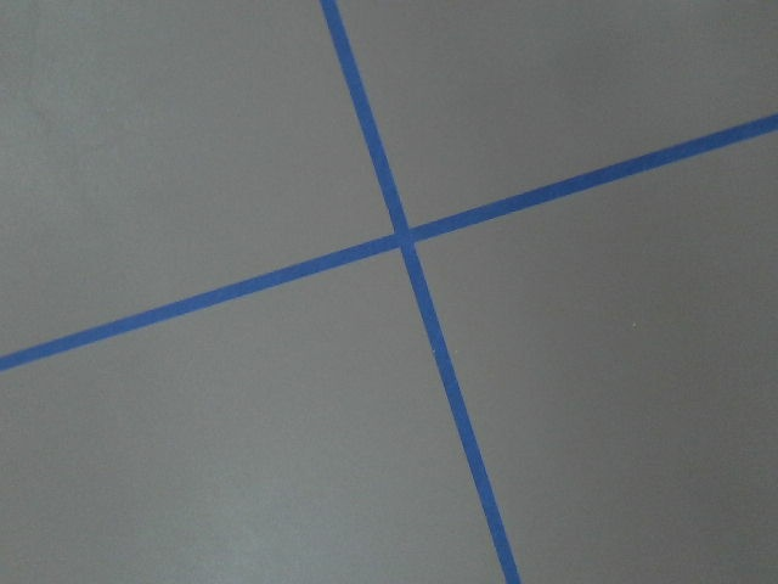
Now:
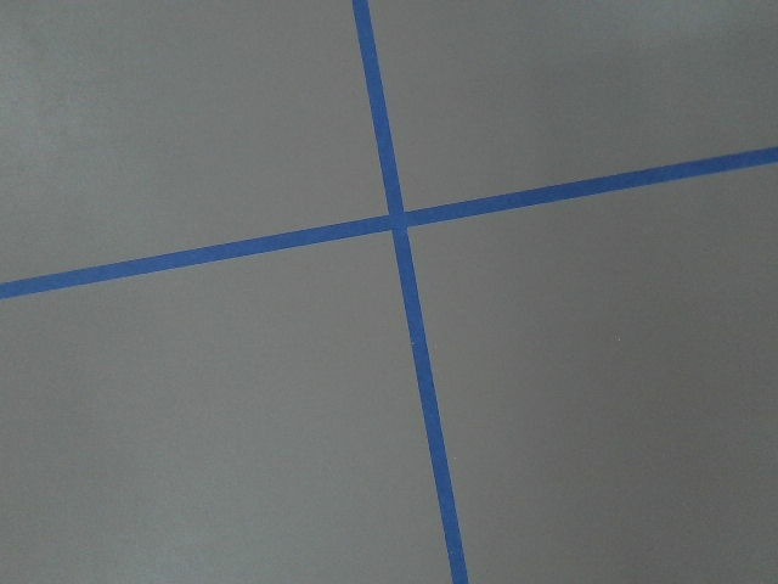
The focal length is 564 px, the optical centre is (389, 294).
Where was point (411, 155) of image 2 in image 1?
[409, 172]
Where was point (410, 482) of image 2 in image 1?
[448, 478]
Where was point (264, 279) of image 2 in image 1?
[286, 309]
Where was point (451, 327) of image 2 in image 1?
[468, 331]
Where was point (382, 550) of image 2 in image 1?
[430, 542]
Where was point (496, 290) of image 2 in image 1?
[506, 290]
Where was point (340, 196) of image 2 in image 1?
[347, 221]
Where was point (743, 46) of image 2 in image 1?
out of view
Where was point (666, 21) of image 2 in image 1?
out of view
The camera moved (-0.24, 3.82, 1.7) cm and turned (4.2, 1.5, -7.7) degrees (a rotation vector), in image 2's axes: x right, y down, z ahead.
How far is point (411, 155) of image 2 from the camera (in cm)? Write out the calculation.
Same point in image 1: (409, 172)
Lens distortion: small
Without the rotation = (409, 172) rotated by (-4.2, -1.5, 7.7) degrees = (407, 217)
Disparity in y = 217 - 155 = 62 px
Pixels from centre = 217 - 294 = -77 px
Depth = (focal length * move down - pixels from centre * move ahead) / disparity = (564 * 3.82 - (-77) * 1.7) / 62 = (2154.48 - (-130.9)) / 62 = 2285.38 / 62 = 36.9 cm
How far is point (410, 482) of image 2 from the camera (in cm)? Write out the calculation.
Same point in image 1: (448, 478)
Lens distortion: small
Without the rotation = (448, 478) rotated by (-4.2, -1.5, 7.7) degrees = (406, 530)
Disparity in y = 530 - 482 = 48 px
Pixels from centre = 530 - 294 = 236 px
Depth = (focal length * move down - pixels from centre * move ahead) / disparity = (564 * 3.82 - 236 * 1.7) / 48 = (2154.48 - 401.2) / 48 = 1753.28 / 48 = 36.5 cm
